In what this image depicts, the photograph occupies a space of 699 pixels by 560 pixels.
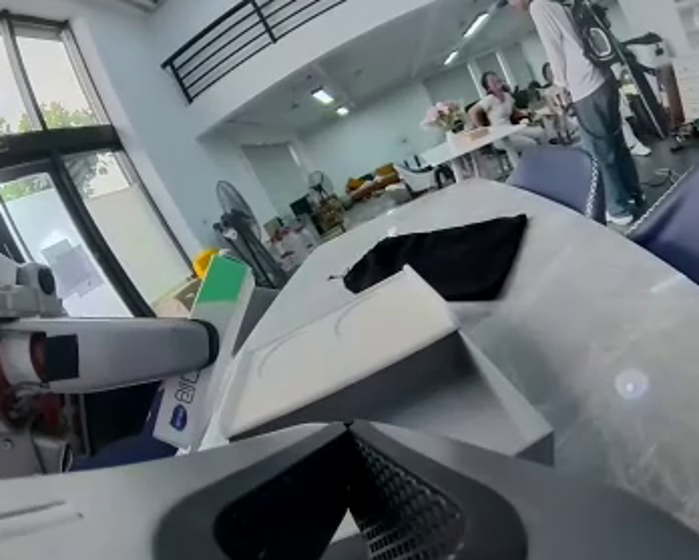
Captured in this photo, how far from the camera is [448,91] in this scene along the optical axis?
476.0 centimetres

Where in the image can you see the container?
[372,346]

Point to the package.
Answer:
(213, 302)

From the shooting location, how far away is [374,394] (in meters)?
0.253

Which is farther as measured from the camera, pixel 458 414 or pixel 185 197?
pixel 185 197

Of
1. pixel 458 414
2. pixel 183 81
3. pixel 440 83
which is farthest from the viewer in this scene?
pixel 440 83

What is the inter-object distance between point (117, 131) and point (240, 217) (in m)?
1.874

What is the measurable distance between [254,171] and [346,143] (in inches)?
69.50

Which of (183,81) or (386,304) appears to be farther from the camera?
(183,81)

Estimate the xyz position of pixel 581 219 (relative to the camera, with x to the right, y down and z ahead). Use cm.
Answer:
(35.9, -9.3, 39.9)

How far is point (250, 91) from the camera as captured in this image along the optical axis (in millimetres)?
3445

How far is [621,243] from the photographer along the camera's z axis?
304 millimetres

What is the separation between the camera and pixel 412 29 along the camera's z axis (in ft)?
10.850

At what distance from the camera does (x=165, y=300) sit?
115.21 inches

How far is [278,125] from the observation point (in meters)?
4.994

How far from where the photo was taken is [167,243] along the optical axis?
3226 mm

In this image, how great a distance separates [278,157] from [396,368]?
5576mm

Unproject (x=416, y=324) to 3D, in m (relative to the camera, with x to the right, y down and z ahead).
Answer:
(0.060, 0.040, 0.266)

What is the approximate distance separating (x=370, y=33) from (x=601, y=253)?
4.018 metres
